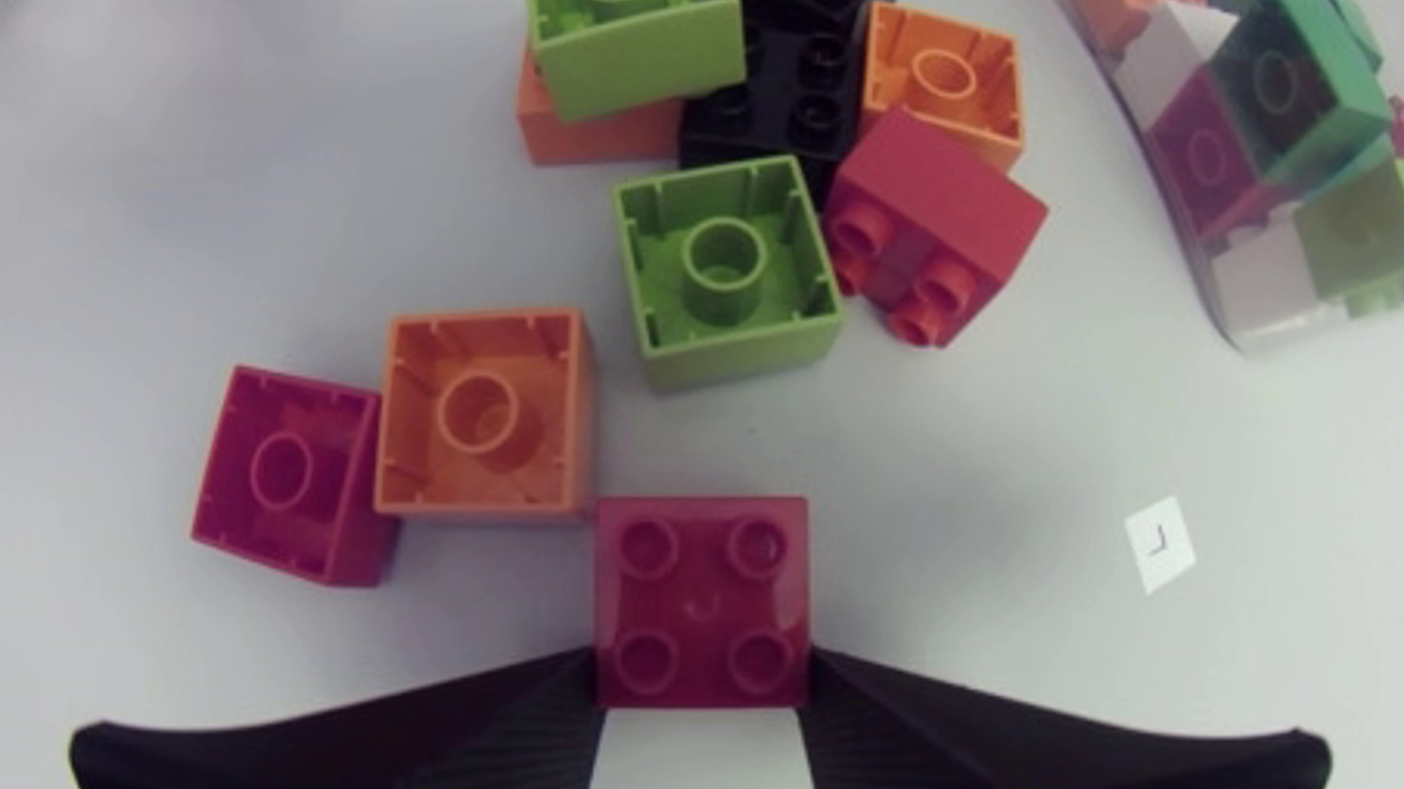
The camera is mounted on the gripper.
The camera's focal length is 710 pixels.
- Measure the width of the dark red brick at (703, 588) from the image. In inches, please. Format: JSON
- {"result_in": 1.2}
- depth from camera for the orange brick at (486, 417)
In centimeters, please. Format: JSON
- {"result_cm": 11.1}
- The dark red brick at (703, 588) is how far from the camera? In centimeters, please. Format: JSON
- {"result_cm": 9.9}
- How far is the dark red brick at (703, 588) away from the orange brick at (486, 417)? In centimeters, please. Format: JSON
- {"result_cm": 4.5}
